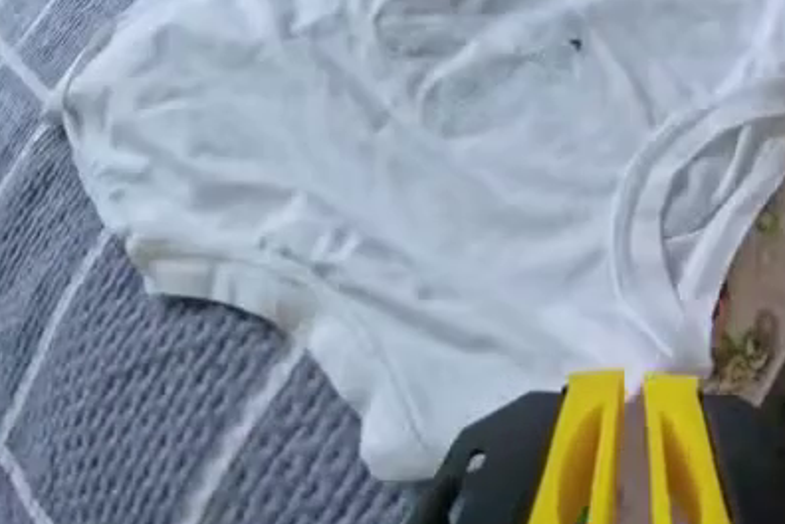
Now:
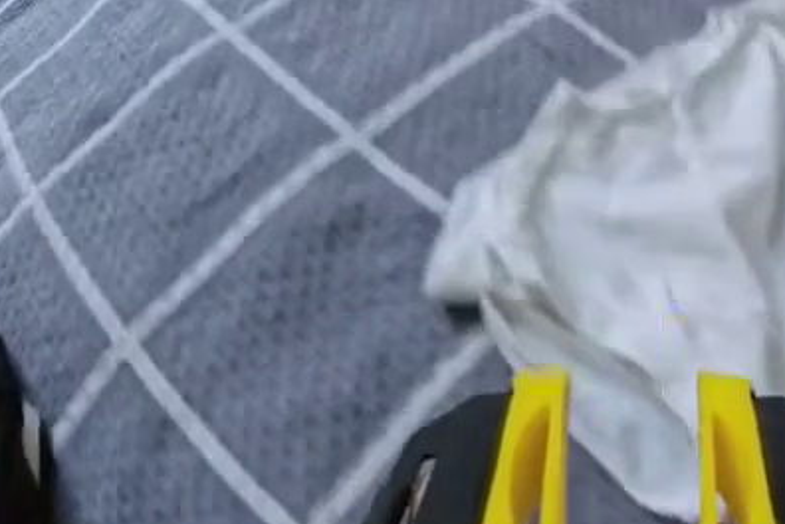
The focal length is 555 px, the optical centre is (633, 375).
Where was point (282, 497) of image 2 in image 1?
out of view
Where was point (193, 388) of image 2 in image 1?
out of view
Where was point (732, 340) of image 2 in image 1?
[291, 199]
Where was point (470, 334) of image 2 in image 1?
[91, 251]
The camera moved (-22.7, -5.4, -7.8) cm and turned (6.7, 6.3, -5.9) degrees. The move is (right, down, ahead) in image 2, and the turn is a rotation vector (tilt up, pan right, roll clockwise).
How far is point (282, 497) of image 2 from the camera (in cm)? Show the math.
Match in image 1: out of view, so can't triangulate
Depth by eye ≈ 21.8 cm
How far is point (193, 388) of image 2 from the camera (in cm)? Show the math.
Match in image 1: out of view, so can't triangulate
Depth by eye ≈ 21.9 cm
